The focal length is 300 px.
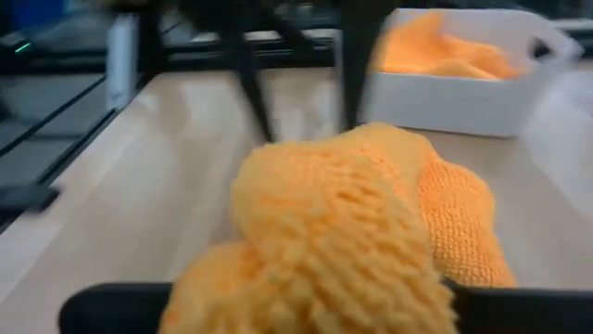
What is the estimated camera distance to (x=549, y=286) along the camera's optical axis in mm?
169

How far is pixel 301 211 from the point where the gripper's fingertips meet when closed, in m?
0.047

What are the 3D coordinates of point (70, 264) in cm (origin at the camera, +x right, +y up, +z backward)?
(-15.1, -6.4, -19.9)

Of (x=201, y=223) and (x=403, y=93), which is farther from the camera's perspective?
(x=403, y=93)

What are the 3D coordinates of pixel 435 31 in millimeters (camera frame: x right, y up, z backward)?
(149, 149, -326)

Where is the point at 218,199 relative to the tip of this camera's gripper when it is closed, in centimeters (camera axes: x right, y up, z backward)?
(-7.4, -0.6, -12.9)

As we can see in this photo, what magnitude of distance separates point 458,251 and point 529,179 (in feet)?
0.641

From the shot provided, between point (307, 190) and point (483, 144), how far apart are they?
0.877ft

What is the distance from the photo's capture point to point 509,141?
10.86 inches

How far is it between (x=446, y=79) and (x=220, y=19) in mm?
214

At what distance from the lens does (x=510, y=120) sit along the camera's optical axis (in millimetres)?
269

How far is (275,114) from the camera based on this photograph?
13.22 inches

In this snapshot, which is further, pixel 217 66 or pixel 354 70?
pixel 217 66

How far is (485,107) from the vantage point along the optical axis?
0.268 metres

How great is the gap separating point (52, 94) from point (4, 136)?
0.310 feet

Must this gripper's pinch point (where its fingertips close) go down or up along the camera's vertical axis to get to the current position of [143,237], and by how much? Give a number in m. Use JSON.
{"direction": "down", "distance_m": 0.031}

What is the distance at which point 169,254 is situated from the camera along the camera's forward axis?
0.201m

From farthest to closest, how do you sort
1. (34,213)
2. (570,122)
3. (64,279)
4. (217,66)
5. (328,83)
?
(217,66)
(328,83)
(570,122)
(34,213)
(64,279)

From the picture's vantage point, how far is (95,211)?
0.235 m

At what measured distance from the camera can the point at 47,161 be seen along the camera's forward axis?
0.952ft

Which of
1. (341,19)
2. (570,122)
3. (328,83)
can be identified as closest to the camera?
(341,19)

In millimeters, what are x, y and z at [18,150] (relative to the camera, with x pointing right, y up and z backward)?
(-289, 18, -309)

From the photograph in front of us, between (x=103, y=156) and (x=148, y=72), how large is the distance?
0.194 meters

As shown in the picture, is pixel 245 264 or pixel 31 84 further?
pixel 31 84

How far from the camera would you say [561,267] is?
177 mm

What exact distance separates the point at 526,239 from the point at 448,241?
142 mm

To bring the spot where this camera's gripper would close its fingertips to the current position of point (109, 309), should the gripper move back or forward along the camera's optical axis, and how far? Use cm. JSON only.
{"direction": "back", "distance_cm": 7.4}
